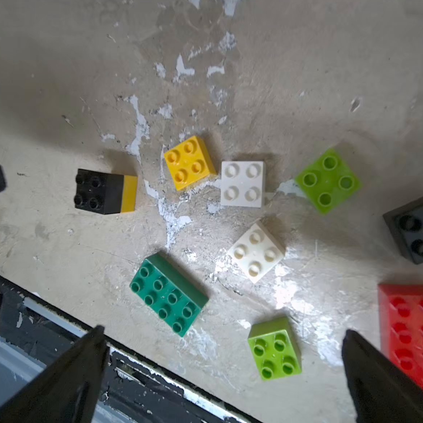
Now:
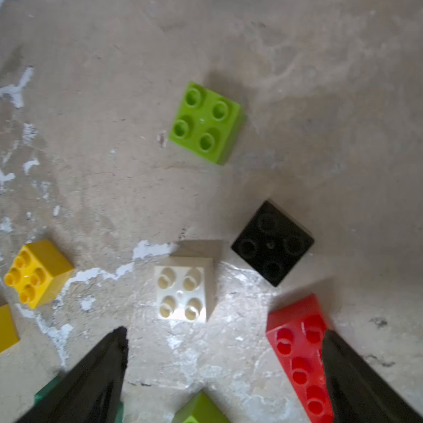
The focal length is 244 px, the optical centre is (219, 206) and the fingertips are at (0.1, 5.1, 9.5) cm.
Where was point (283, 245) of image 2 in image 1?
out of view
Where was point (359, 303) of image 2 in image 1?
out of view
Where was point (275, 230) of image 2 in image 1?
out of view
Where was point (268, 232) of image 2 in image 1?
out of view
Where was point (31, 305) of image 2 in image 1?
[175, 187]
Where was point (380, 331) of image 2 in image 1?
out of view
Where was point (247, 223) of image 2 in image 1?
[404, 205]
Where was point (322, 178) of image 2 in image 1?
out of view
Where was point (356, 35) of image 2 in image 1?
out of view
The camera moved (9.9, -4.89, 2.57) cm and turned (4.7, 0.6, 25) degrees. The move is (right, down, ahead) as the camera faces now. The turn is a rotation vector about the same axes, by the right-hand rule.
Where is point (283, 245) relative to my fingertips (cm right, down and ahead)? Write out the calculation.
Same point in image 1: out of view, so can't triangulate
Depth by eye ≈ 12.7 cm
Right of the camera = (x − centre x) × depth ÷ focal length = (283 − 219) × 12.7 ÷ 244 = 3.3 cm
Down from the camera = (y − centre y) × depth ÷ focal length = (245 − 206) × 12.7 ÷ 244 = 2.0 cm
Offset = (right, down, depth) − fingertips = (3.3, 2.0, 12.7) − (0.1, 5.1, 9.5) = (3.2, -3.1, 3.2) cm
Between the fingers? no
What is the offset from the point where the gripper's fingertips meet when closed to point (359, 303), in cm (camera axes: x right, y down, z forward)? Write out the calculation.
Same point in image 1: out of view, so can't triangulate
Depth by eye ≈ 13.7 cm
Right of the camera ≈ 7.9 cm
Down from the camera ≈ 5.1 cm
Offset = (right, down, depth) − fingertips = (7.9, 5.1, 13.7) − (0.1, 5.1, 9.5) = (7.8, 0.0, 4.2) cm
Between the fingers? no
